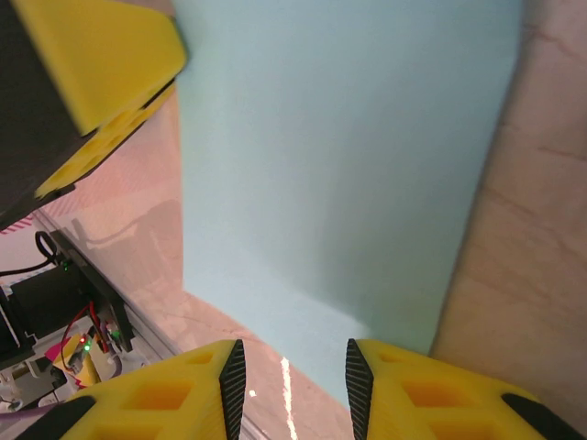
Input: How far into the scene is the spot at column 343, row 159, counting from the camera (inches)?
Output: 3.3
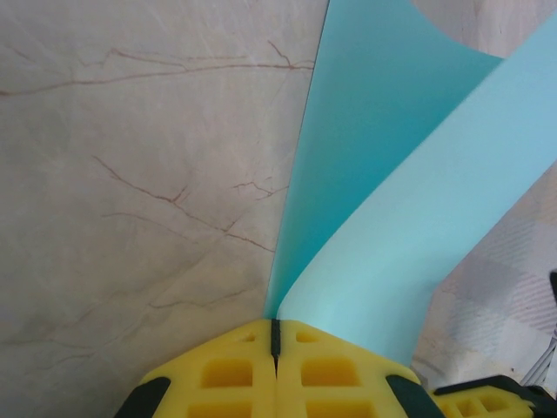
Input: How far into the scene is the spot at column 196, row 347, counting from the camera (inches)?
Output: 3.1
